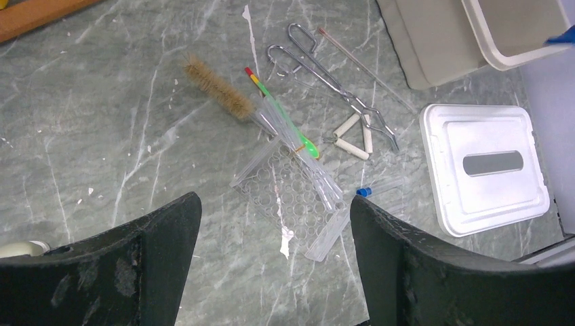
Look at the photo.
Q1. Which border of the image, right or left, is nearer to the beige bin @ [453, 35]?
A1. Right

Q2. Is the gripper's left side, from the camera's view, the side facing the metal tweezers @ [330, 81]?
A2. No

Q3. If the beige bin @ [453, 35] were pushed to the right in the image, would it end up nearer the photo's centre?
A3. No

